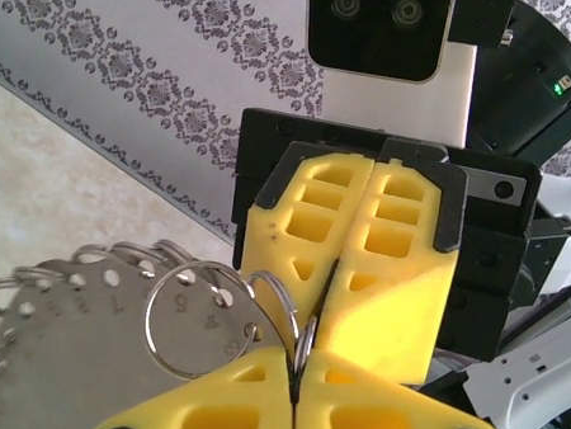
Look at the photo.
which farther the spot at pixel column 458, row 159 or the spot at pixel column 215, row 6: The spot at pixel column 215, row 6
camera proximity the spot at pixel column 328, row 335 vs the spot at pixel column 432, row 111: The spot at pixel column 328, row 335
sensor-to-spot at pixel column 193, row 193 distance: 0.721 m
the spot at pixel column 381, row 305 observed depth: 0.103 m
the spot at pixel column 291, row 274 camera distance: 0.109 m
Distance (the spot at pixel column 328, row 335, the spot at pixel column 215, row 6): 0.581 m
